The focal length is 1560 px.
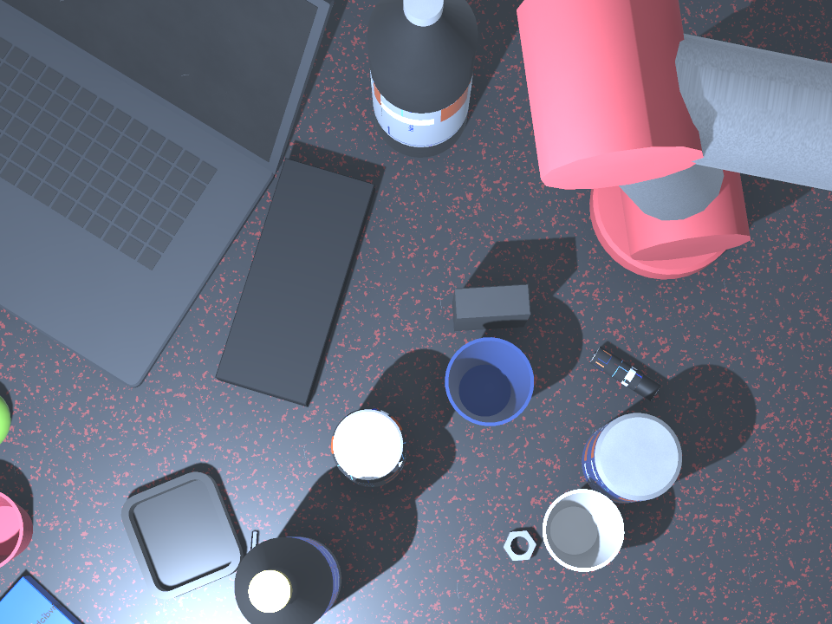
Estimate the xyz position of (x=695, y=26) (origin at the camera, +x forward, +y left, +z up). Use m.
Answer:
(1.483, -0.265, 0.271)

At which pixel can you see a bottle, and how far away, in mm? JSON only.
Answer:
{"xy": [287, 581], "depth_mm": 1112}

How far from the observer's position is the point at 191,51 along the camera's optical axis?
139.0cm

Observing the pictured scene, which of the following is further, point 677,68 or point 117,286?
point 117,286

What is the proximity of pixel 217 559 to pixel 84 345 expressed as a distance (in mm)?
229

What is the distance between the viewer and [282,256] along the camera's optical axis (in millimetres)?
1419

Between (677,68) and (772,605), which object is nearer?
(677,68)

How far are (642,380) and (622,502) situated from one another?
0.11 m

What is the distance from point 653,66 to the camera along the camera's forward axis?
96.3 cm

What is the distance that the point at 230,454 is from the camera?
4.673ft

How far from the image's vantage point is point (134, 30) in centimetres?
140.6

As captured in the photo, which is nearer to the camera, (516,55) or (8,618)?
(8,618)

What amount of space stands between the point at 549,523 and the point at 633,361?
0.17m

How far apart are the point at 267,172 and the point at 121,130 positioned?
0.14 m

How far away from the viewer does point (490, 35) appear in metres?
1.48

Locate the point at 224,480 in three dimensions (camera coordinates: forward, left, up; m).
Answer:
(1.421, 0.175, -0.153)

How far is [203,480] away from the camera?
4.578ft

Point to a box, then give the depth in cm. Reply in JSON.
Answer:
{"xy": [295, 282], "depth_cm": 141.5}

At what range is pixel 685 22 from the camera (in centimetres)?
148.3
